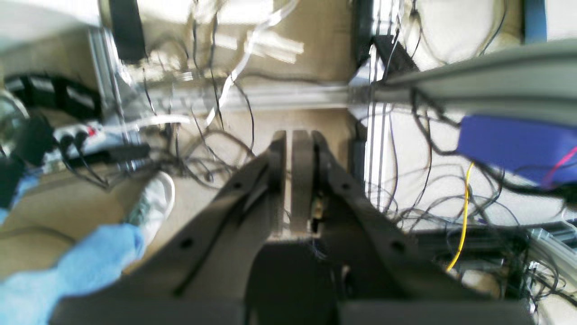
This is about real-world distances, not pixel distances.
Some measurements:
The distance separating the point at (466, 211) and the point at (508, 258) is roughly 21.6 cm.
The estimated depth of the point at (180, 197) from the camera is 75.6 cm.
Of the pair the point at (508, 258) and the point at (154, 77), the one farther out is the point at (508, 258).
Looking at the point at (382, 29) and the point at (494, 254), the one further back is the point at (494, 254).
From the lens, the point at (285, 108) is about 66.3 cm away.
